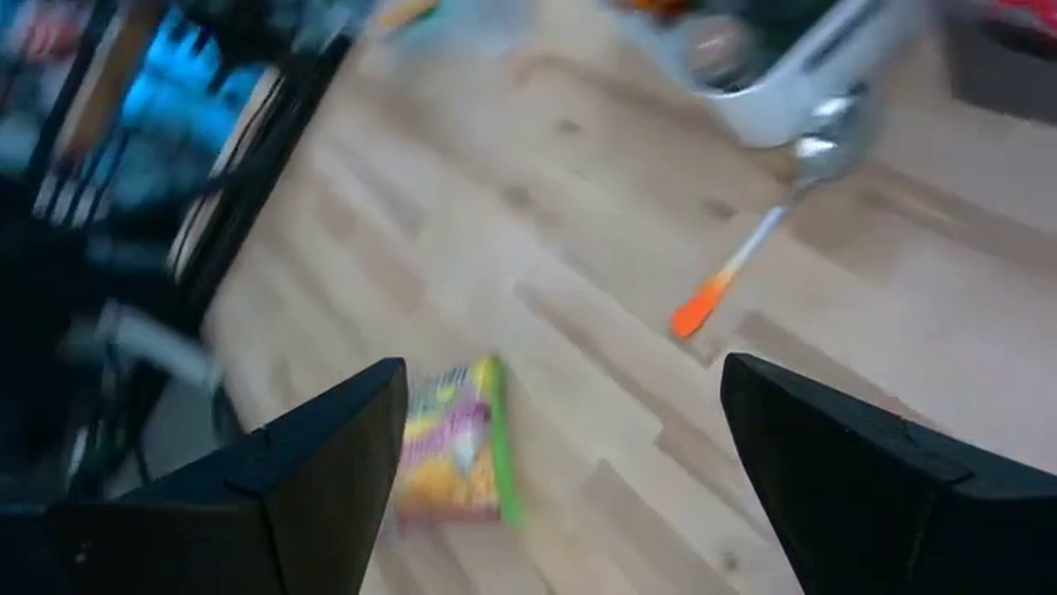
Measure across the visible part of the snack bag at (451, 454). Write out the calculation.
Physical size ≈ 10.0 cm
Endpoints: (447, 375), (455, 520)
Size in pixels = √((455 - 447)² + (520 - 375)²) = 145 px
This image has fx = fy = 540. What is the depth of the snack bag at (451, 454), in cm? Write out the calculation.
Depth = focal length × physical size / size in pixels = 540 × 10.0 / 145 = 37.2 cm
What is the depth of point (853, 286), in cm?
28.7
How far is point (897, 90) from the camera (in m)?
0.294
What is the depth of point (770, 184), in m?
0.323
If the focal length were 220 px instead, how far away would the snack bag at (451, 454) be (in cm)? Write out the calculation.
Depth = focal length × physical size / size in pixels = 220 × 10.0 / 145 = 15.2 cm
